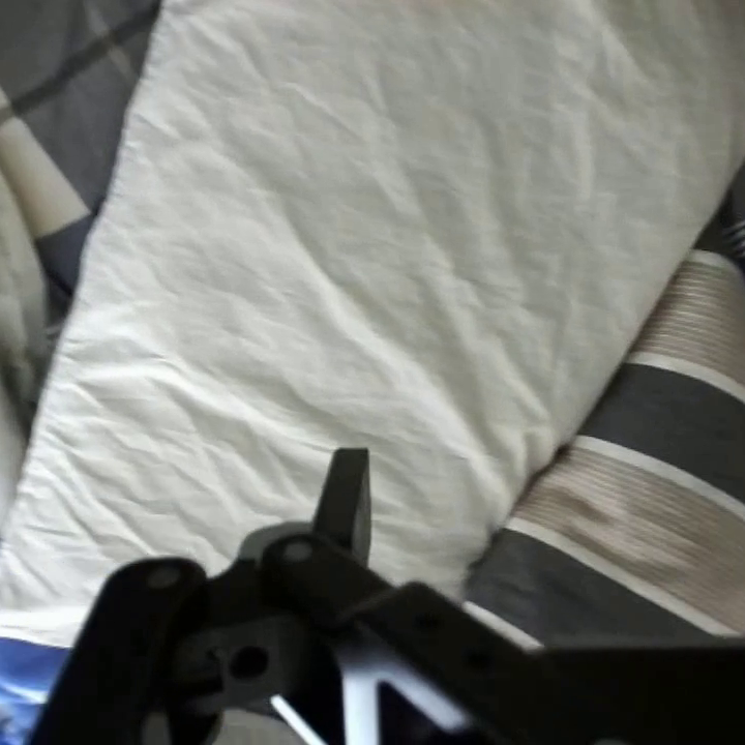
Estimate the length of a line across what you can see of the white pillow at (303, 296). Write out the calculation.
Real size ≈ 37.7 cm
Endpoints: (94, 232), (601, 389)
Apparent size = √((601 - 94)² + (389 - 232)²) = 531 px
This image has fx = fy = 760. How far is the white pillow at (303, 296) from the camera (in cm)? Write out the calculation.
Depth = focal length · real size / apparent size = 760 · 37.7 / 531 = 54.0 cm
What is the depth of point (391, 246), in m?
0.500
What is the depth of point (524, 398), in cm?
57.4
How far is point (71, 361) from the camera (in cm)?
50.7
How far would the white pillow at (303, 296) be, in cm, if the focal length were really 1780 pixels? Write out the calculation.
Depth = focal length · real size / apparent size = 1780 · 37.7 / 531 = 126.4 cm
